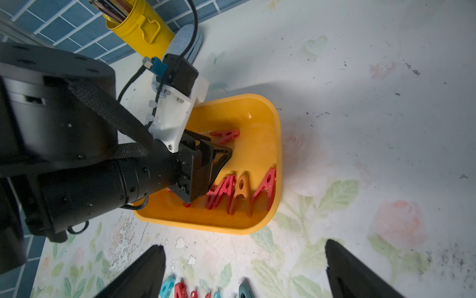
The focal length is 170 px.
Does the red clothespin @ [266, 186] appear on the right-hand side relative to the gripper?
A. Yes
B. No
A
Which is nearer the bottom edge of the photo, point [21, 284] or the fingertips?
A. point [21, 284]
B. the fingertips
A
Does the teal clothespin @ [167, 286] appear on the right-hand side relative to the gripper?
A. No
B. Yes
A
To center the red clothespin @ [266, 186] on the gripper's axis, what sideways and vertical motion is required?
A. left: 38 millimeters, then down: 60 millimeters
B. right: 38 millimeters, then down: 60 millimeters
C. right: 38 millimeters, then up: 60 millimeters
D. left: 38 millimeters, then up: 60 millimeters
B
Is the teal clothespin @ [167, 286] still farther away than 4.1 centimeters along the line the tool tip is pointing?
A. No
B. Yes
B
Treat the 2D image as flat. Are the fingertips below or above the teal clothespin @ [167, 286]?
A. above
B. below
A
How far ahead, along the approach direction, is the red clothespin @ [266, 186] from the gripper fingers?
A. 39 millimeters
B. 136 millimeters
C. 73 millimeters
B
